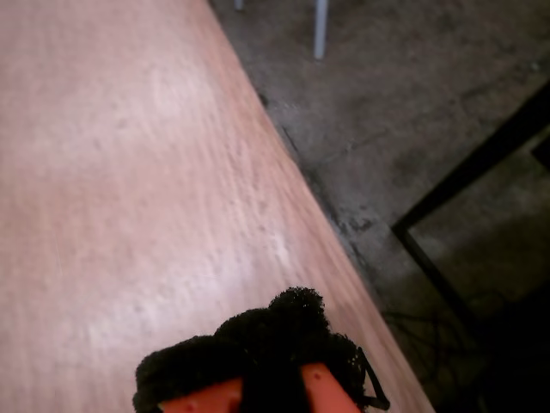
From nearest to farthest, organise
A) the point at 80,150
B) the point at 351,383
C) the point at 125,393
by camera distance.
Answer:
the point at 351,383 → the point at 125,393 → the point at 80,150

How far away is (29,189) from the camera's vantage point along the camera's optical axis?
165 mm

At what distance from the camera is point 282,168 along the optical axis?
0.475 feet

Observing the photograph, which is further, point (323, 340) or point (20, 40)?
point (20, 40)

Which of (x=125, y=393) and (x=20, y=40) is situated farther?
(x=20, y=40)

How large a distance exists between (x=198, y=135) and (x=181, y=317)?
9.3 centimetres

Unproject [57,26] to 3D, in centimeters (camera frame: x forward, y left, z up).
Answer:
(20.6, 13.7, 12.8)

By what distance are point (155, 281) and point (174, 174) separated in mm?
55

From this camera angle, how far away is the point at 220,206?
14.4cm

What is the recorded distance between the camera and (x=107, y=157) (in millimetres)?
164

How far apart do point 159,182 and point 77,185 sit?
0.05 meters

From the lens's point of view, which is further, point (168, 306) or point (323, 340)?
point (168, 306)

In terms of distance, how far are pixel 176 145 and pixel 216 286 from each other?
3.08 inches

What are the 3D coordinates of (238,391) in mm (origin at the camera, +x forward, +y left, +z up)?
(70, 3, -44)

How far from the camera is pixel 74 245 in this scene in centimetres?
14.9

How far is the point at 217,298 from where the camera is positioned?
0.426ft

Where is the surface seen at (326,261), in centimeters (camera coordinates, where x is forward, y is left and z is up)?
(12.7, -3.3, -2.4)

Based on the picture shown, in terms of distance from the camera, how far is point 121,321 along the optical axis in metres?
0.13

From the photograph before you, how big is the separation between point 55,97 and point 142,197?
0.10 m

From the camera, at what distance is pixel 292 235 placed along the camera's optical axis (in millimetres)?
134

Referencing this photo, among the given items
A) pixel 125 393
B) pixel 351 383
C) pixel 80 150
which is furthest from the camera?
pixel 80 150

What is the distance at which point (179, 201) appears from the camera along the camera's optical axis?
0.15 meters

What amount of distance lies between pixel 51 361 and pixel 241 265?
0.315 feet
